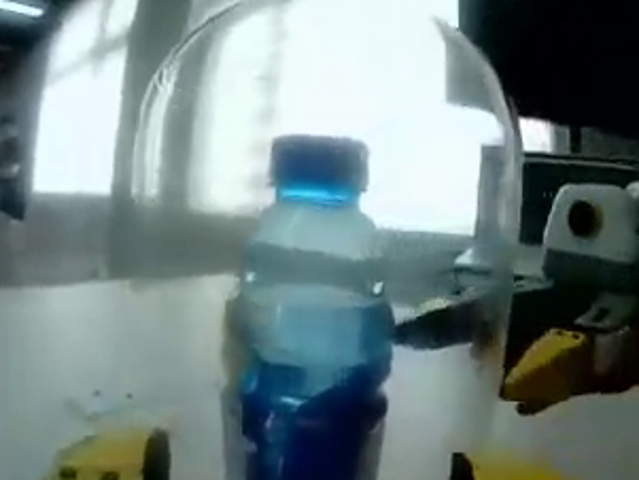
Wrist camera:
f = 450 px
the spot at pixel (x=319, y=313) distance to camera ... 16 cm
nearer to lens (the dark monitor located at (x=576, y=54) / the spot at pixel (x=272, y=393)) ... the spot at pixel (x=272, y=393)
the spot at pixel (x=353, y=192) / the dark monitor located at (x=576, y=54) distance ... 103 cm
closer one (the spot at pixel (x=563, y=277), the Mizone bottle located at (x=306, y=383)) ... the Mizone bottle located at (x=306, y=383)
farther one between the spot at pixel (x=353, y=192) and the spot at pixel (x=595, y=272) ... the spot at pixel (x=595, y=272)
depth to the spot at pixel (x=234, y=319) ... 16 cm
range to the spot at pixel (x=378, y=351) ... 17 cm
